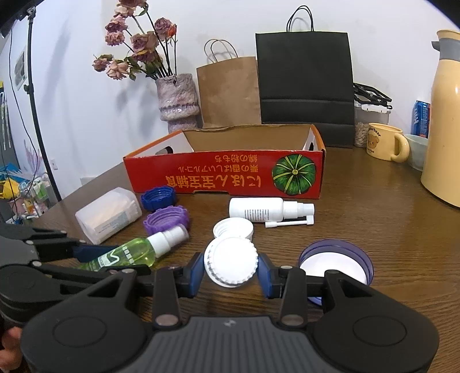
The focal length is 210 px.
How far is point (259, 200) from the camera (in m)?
0.24
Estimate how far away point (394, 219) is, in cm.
22.2
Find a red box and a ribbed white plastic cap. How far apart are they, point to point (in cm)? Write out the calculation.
Red box: pixel (266, 159), depth ~ 27.5 cm
Ribbed white plastic cap: pixel (230, 227), depth ~ 22.4 cm
Offset in the image plane ~ 9.6 cm
Depth offset = 27.5 - 22.4 = 5.1 cm
Straight-line distance = sqrt(offset in the image plane**2 + depth offset**2) = sqrt(9.6**2 + 5.1**2) = 10.9 cm
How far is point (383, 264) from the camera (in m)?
0.17
